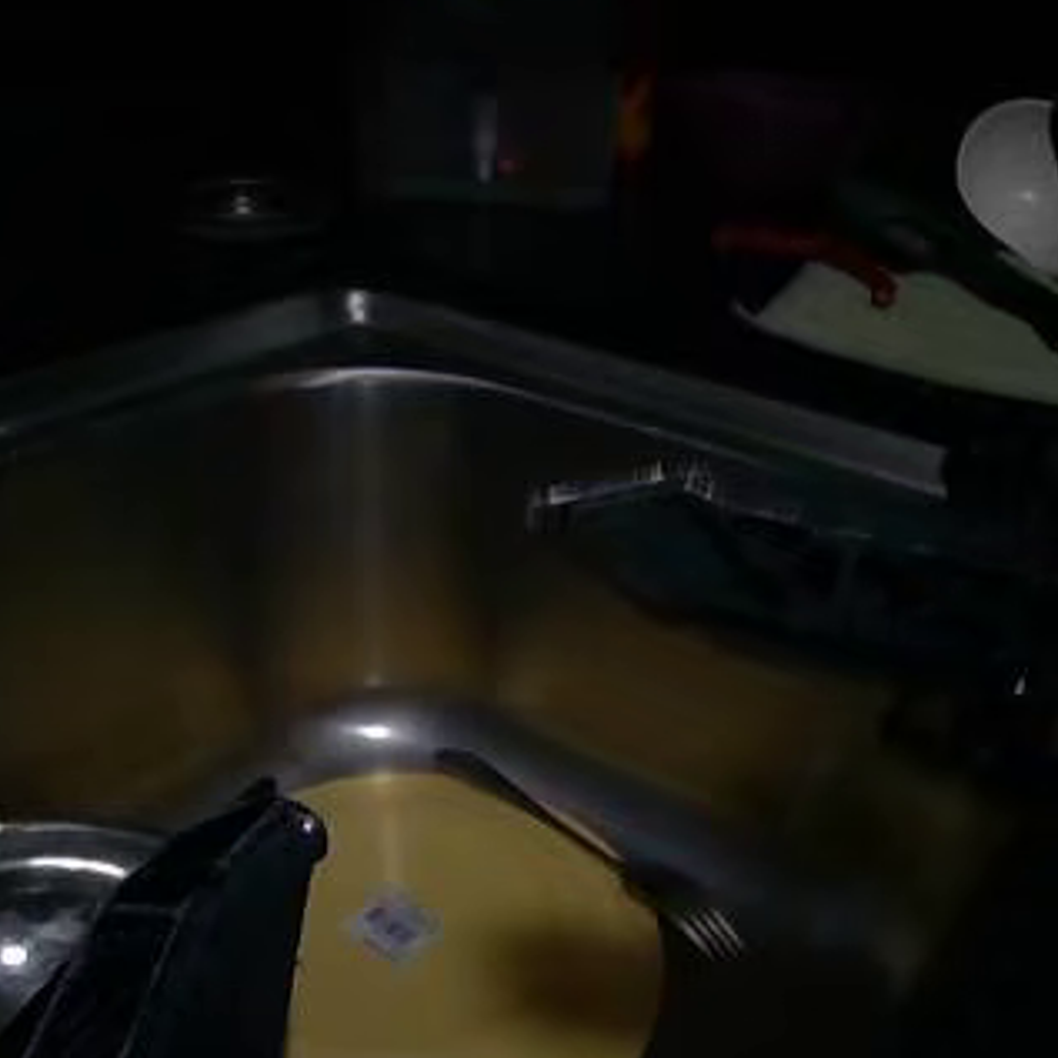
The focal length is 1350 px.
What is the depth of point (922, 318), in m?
0.55
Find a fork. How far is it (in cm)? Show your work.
Position in the image: (659, 886)
Edge pixels: (458, 748), (747, 953)
Apparent span = √((747 − 458)² + (953 − 748)²) = 354 px
Real span ≈ 15.6 cm
Depth = focal length × real span ÷ apparent span = 1350 × 15.6 ÷ 354 = 59.5 cm
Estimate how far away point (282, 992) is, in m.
0.10
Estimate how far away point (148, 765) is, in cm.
53.2
